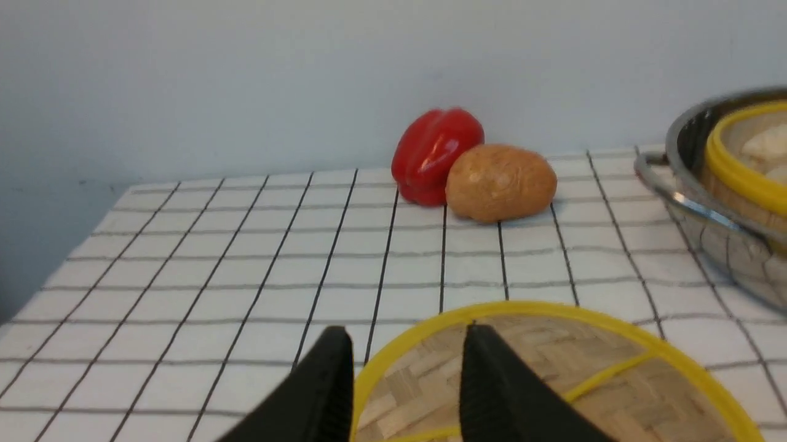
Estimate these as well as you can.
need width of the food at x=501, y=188 6.0 centimeters
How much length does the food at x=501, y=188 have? 8.7 centimeters
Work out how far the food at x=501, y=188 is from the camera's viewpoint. 42.6 centimeters
